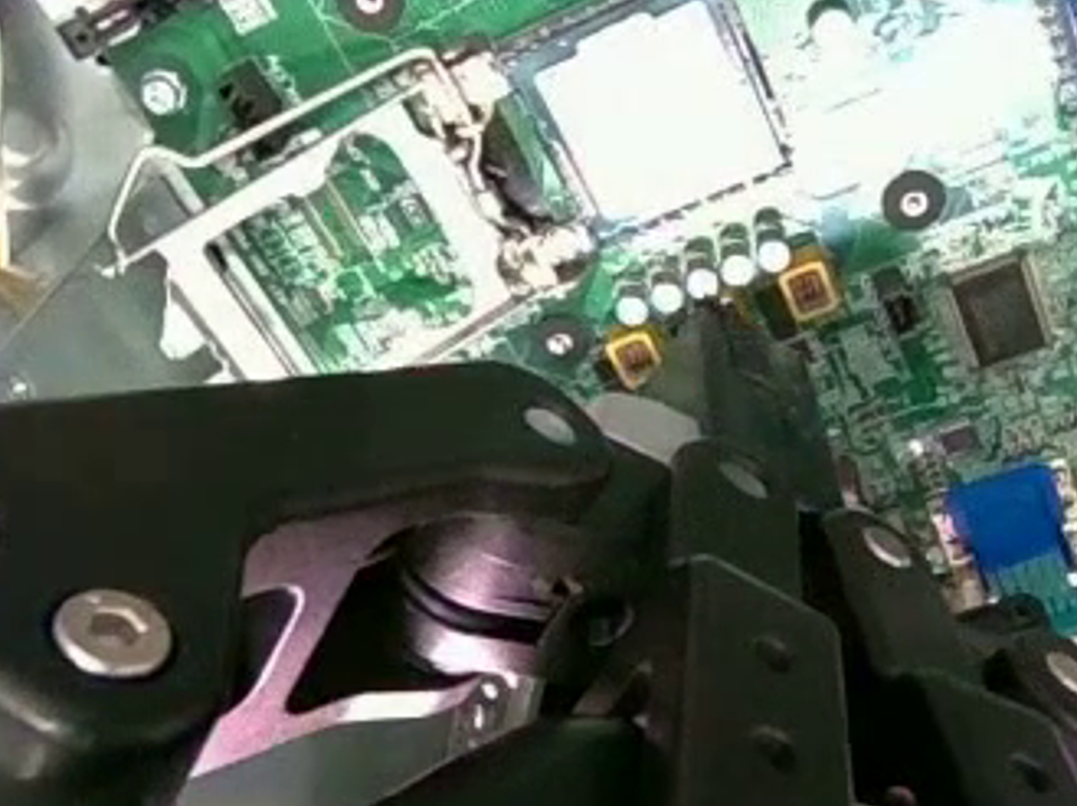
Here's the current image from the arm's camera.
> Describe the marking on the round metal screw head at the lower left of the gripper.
a hexagonal recess in the centre
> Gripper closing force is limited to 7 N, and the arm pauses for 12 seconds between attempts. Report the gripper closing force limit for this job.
The gripper closing force limit is 7 N.
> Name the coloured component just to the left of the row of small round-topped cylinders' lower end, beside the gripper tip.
a small yellow-framed square component
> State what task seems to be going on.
A robot gripper is working on or reaching toward parts of a green circuit board.
